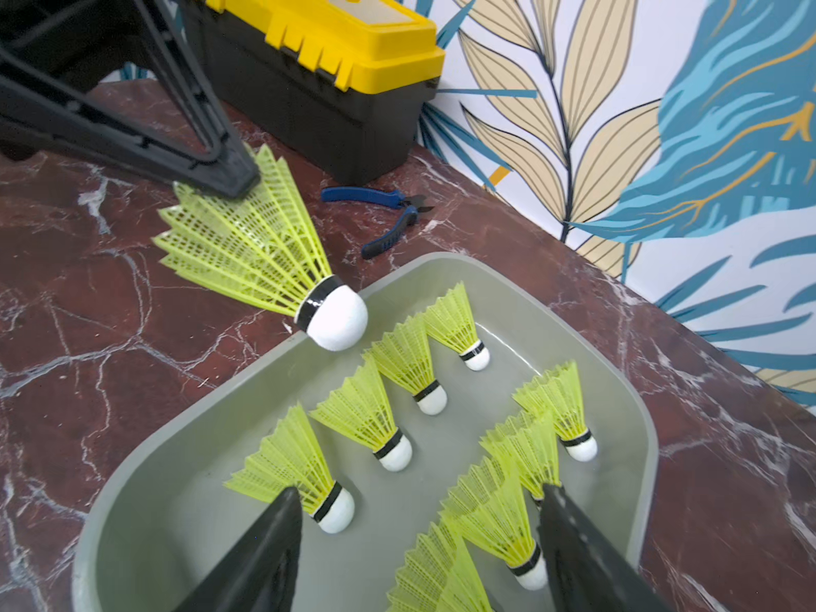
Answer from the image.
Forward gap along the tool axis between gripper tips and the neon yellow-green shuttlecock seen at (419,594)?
Approx. 6.1 centimeters.

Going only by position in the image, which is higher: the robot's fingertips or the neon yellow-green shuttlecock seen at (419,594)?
The robot's fingertips.

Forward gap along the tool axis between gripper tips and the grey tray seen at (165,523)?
Approx. 7.0 centimeters.

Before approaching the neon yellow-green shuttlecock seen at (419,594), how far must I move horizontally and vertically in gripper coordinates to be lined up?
Left: 0.1 centimeters / down: 17.0 centimeters.

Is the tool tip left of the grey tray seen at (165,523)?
no

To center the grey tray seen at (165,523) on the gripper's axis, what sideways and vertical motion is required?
Left: 15.6 centimeters / down: 11.7 centimeters.

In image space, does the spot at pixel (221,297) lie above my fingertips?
Yes.

